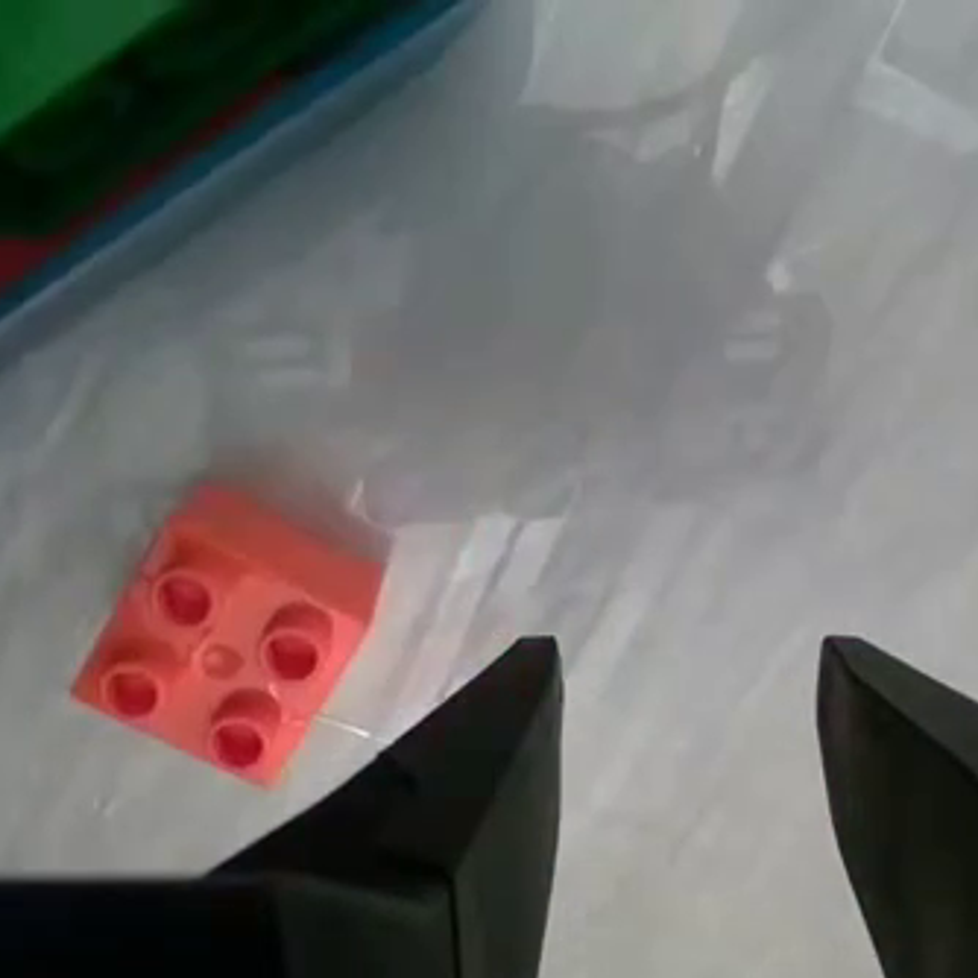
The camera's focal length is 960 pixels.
To fit around the four-stud orange block, the fingers should spread 32 millimeters.
Measured from the camera, the four-stud orange block is 140 millimeters away.
